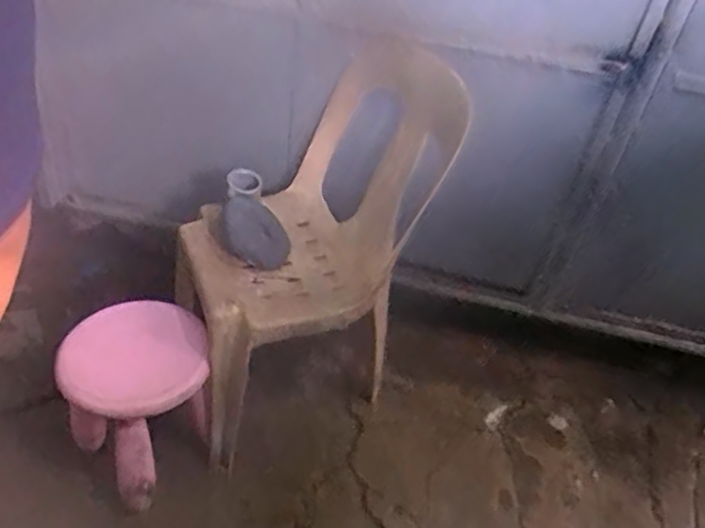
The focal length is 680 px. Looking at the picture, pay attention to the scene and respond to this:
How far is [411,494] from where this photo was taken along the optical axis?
1.477 metres

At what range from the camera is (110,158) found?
1.612 m

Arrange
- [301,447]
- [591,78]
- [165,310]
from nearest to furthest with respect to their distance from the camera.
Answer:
[591,78] → [165,310] → [301,447]

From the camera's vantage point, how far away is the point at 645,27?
1021 mm

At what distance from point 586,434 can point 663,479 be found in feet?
0.609

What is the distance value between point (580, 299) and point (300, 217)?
691mm

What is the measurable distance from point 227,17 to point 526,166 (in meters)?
0.667

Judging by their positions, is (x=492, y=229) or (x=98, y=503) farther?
(x=492, y=229)

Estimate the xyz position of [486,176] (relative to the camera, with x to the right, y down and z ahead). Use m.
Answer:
(0.287, -0.188, 1.476)

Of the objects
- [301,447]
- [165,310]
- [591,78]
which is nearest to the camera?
[591,78]

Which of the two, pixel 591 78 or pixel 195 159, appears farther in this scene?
pixel 195 159

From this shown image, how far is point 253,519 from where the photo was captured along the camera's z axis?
4.529 feet

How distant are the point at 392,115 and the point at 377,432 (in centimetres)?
72.3

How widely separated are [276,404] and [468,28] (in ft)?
2.892

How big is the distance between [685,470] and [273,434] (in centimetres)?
94.9

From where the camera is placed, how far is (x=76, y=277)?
5.513ft

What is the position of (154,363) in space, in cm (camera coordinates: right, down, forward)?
(-36.8, 18.5, 123.8)

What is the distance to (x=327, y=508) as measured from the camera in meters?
1.414

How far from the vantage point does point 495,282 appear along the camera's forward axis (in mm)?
1630

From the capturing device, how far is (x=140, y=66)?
4.776 feet

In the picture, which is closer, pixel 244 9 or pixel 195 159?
pixel 244 9

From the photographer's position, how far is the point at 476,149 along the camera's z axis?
57.14 inches

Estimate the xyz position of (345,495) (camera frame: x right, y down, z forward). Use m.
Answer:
(-0.015, 0.494, 1.447)
